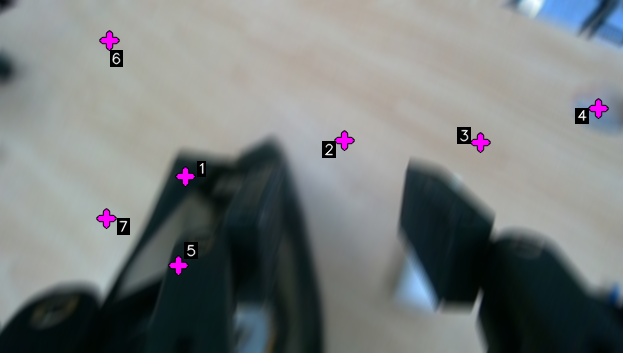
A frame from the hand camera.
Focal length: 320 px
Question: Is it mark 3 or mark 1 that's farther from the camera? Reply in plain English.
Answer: Mark 3 is further.

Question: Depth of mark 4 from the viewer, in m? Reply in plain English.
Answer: 0.271 meters or so.

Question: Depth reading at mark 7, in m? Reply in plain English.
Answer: 0.234 meters, roughly.

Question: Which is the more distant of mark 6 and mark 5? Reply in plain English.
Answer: I'd go with mark 6.

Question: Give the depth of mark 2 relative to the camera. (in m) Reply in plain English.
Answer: Depth: 0.260 meters.

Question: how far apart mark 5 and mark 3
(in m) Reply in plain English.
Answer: Approximately 0.258 meters.

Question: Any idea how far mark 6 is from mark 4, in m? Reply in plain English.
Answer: They're about 0.464 meters apart.

